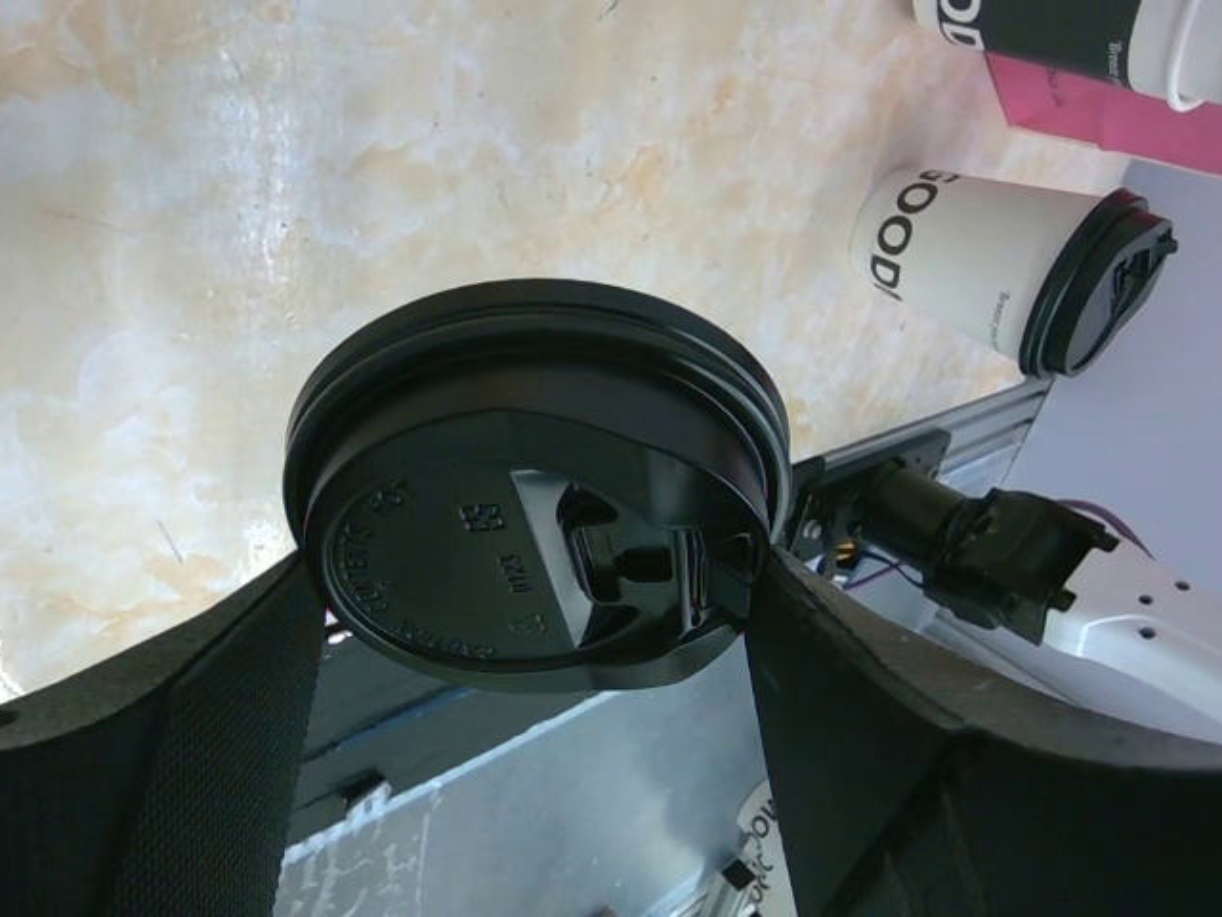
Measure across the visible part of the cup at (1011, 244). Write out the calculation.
Physical size ≈ 13.4 cm
Endpoints: (889, 176), (1134, 313)
Apparent size = √((1134 − 889)² + (313 − 176)²) = 281 px
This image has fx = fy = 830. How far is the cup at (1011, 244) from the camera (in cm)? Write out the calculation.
Depth = focal length × physical size ÷ apparent size = 830 × 13.4 ÷ 281 = 39.6 cm
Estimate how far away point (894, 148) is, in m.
0.424
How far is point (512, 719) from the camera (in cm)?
44.0
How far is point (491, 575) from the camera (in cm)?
13.8
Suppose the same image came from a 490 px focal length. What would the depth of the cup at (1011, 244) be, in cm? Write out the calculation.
Depth = focal length × physical size ÷ apparent size = 490 × 13.4 ÷ 281 = 23.4 cm
